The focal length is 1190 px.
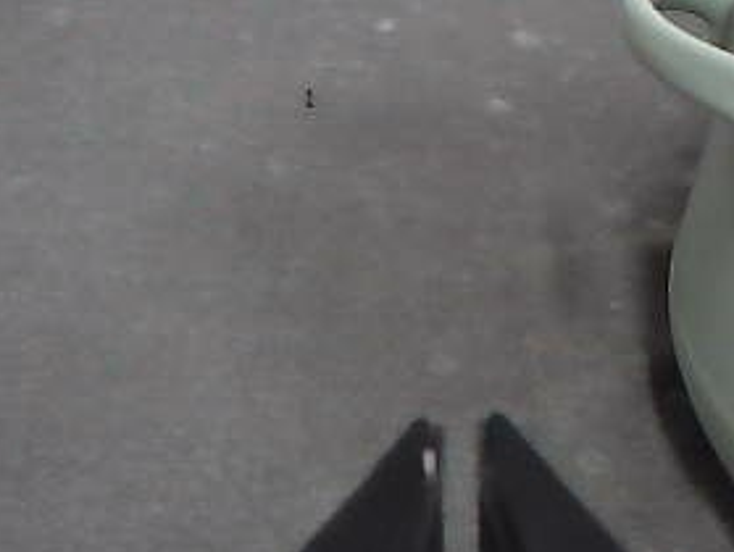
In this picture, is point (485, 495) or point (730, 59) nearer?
point (485, 495)

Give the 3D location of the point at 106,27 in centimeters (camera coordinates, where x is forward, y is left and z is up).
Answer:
(51.7, 11.1, 10.7)

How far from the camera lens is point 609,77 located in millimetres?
525

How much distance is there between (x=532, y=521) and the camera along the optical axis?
0.103 m

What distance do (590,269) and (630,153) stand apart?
0.298ft

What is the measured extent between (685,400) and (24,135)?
0.815 feet

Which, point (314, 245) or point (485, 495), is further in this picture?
point (314, 245)

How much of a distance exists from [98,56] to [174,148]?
0.082m

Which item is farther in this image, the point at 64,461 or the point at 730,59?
the point at 64,461

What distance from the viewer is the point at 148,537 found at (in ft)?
0.954

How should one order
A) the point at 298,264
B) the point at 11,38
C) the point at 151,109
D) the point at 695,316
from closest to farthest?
the point at 695,316 < the point at 298,264 < the point at 151,109 < the point at 11,38

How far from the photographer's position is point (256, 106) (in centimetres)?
47.1

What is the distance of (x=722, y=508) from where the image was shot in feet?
1.018

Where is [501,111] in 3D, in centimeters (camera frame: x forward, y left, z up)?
(48.7, -5.5, 6.8)

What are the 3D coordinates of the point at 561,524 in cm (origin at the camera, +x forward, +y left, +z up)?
(10.3, -1.7, -2.1)

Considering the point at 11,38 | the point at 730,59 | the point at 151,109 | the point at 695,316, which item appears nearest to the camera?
the point at 730,59

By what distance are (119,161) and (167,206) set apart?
0.033m

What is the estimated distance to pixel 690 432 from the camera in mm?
333

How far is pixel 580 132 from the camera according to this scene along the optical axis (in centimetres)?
48.0

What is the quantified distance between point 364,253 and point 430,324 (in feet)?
0.136

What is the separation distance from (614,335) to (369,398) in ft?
0.274

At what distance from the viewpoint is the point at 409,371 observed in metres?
0.345

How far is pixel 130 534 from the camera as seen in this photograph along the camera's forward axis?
291mm
